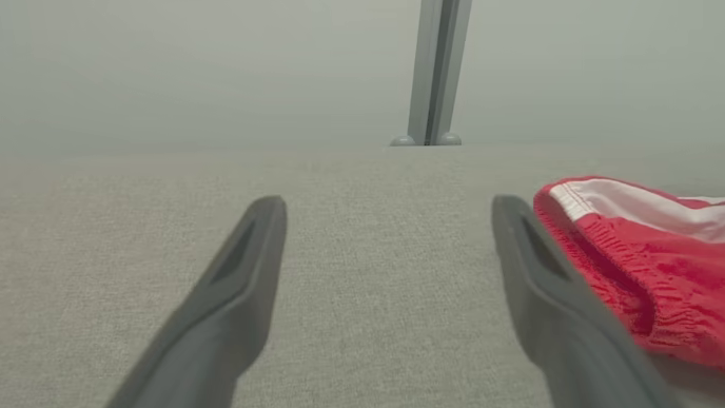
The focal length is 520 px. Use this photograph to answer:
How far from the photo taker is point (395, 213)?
1.185ft

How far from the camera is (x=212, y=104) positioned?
704mm

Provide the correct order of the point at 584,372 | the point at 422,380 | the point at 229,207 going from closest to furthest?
the point at 584,372 < the point at 422,380 < the point at 229,207

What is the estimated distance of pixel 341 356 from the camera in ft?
0.84

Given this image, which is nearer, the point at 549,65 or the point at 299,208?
the point at 299,208

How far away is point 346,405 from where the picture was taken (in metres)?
0.23

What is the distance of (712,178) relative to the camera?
1.453 ft

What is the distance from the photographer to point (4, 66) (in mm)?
638

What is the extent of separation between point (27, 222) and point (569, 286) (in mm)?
357

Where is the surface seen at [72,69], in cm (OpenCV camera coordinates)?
(-36.0, -16.8, 65.1)

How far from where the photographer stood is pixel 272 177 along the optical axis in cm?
40.1

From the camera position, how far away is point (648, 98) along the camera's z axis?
2.592 feet

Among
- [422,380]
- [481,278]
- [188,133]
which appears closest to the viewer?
[422,380]

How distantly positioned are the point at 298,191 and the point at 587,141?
2.017 ft

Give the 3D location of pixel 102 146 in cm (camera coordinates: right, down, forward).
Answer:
(-34.6, -7.8, 70.6)

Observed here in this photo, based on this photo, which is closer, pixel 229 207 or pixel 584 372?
pixel 584 372

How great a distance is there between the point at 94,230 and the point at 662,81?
810 millimetres

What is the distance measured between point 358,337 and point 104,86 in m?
0.56

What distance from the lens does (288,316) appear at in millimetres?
274

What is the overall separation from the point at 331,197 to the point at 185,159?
13.1cm

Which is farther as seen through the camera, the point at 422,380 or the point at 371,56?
the point at 371,56

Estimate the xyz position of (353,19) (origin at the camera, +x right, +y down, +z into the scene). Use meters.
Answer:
(-0.012, -0.241, 0.666)

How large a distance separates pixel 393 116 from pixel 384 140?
0.136 feet
